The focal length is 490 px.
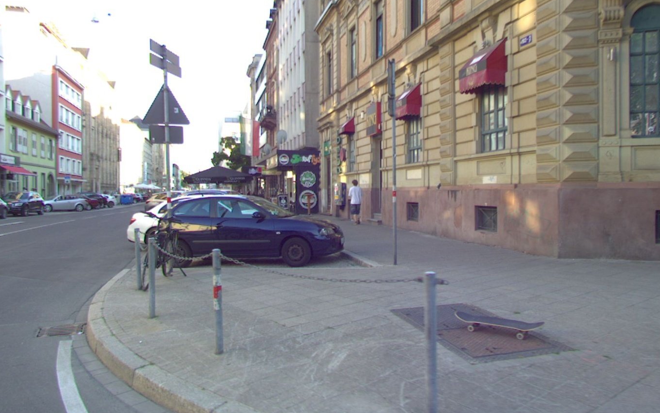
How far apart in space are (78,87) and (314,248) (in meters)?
65.9

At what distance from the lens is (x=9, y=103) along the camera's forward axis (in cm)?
4518

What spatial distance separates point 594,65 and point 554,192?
7.28 feet

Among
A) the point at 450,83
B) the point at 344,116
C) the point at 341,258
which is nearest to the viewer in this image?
the point at 341,258

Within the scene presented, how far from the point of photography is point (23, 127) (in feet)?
151

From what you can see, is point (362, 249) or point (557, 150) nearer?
point (557, 150)

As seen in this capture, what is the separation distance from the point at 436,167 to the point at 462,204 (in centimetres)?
203

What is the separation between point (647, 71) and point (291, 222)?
22.2 ft

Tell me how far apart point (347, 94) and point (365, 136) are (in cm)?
335

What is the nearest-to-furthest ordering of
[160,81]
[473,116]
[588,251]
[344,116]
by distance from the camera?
[160,81] < [588,251] < [473,116] < [344,116]

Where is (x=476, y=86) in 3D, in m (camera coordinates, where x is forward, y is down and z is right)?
(11.34, -2.73, 3.44)

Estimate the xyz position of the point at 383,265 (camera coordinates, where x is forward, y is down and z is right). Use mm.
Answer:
(8393, 975, 921)

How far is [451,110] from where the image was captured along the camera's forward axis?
488 inches

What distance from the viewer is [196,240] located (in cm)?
966

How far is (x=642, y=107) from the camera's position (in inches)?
327

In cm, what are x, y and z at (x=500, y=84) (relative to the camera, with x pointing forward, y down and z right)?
(1071, -264, 378)

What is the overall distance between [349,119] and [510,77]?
38.1ft

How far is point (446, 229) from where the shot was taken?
12.7m

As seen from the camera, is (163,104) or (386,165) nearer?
(163,104)

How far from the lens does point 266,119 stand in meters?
42.2

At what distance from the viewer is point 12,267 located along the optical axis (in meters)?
10.3

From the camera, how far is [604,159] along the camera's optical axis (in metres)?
8.39

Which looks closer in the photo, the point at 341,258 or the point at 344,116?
the point at 341,258
